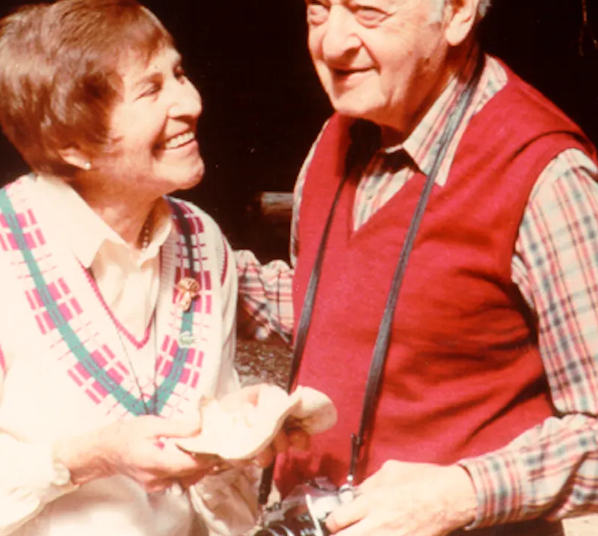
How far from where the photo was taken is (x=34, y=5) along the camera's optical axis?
2013mm

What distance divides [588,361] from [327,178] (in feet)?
2.18

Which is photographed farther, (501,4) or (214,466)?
(501,4)

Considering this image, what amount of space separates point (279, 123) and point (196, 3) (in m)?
1.18

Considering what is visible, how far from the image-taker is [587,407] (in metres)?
1.71

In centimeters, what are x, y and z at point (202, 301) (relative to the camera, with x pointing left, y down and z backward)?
(18, 6, -206)

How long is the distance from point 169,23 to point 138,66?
6984 mm

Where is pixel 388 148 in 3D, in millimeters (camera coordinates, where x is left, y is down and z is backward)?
(-165, -220, -1986)

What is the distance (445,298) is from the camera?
180 cm

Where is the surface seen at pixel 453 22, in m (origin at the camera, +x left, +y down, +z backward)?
(-0.27, -0.43, -1.89)

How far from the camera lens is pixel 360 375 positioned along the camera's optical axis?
1907 mm

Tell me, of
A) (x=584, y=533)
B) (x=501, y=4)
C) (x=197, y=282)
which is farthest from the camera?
(x=501, y=4)

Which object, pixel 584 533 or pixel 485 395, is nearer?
pixel 485 395

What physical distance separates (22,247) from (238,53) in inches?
284

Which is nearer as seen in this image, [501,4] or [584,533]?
[584,533]

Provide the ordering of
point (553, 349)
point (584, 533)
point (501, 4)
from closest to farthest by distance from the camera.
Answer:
point (553, 349)
point (584, 533)
point (501, 4)

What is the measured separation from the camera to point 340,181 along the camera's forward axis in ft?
6.83

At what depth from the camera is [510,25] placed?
330 inches

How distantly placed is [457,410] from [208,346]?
487mm

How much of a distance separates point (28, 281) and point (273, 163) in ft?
23.8

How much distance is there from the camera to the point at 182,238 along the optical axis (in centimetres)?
213

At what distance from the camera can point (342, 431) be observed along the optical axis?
6.37ft

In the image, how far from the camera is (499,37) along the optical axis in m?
8.42
